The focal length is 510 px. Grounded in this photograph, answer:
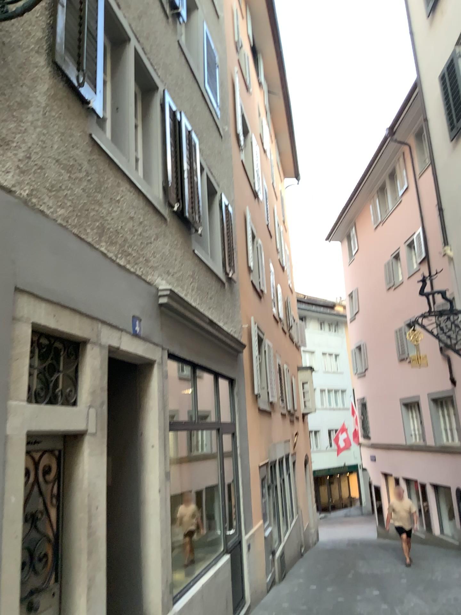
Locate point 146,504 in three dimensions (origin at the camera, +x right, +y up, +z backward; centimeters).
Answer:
(-72, -168, -433)

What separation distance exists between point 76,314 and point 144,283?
1.12 meters

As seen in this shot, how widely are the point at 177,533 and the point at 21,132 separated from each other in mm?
3500

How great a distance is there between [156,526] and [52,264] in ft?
8.18

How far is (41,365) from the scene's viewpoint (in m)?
3.04

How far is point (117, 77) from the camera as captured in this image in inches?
180

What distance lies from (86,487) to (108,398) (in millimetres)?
1269

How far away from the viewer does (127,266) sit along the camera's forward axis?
4098 millimetres

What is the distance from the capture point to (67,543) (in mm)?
3074

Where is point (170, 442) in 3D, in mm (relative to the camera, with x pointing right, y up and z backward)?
(-549, -1227, -4621)

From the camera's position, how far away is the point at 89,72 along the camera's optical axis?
3.60 m

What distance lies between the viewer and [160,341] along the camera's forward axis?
4.61 meters

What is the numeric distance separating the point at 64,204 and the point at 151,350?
1538 mm

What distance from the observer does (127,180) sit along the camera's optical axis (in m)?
4.32

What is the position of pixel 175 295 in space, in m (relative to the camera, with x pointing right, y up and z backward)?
(-0.54, 0.10, -4.92)

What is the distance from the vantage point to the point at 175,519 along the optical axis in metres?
4.55

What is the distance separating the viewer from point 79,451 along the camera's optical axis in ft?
10.6
